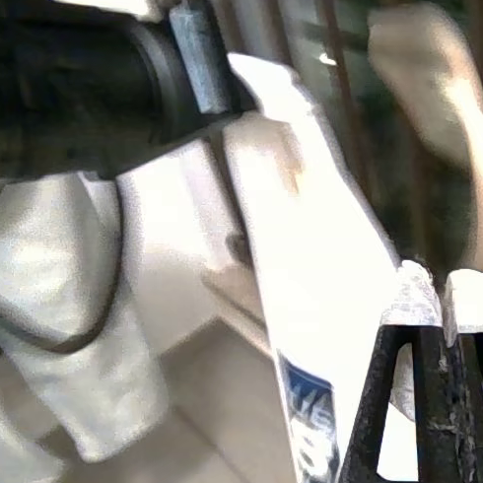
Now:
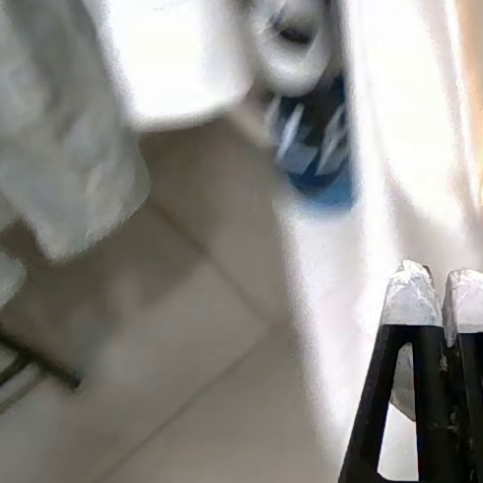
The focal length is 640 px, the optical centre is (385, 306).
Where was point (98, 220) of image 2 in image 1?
[125, 430]
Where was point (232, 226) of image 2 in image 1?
[239, 422]
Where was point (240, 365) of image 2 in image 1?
out of view
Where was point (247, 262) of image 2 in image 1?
[251, 454]
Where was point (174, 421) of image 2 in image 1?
out of view
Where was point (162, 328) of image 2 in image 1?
out of view
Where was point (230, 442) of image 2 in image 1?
out of view
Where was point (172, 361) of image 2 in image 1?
out of view
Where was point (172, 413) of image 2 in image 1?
out of view
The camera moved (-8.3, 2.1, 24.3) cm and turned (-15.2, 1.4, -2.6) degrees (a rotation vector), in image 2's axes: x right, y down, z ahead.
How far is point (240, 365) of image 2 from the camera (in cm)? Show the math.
Same point in image 1: out of view, so can't triangulate
Depth by eye: about 125.8 cm
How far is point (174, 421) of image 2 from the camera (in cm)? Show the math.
Same point in image 1: out of view, so can't triangulate
Depth by eye: about 121.6 cm
